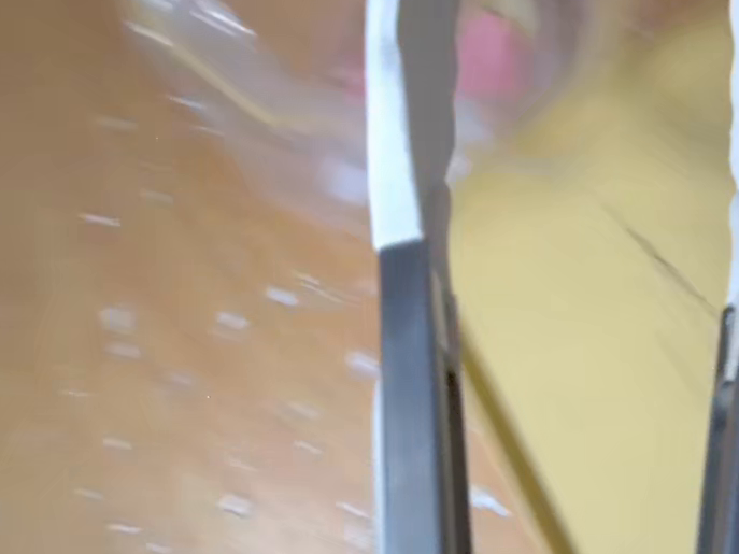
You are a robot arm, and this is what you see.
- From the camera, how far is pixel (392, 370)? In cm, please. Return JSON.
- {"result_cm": 7.6}
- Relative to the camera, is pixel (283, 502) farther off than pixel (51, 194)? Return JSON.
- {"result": false}
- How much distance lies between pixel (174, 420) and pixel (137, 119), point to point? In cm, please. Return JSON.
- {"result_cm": 14.1}
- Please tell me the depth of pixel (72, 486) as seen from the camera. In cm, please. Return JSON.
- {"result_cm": 36.1}
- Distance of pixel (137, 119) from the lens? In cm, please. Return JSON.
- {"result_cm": 40.1}
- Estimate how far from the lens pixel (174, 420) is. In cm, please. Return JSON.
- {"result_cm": 34.9}
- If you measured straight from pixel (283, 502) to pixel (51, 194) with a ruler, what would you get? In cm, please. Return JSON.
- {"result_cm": 19.1}
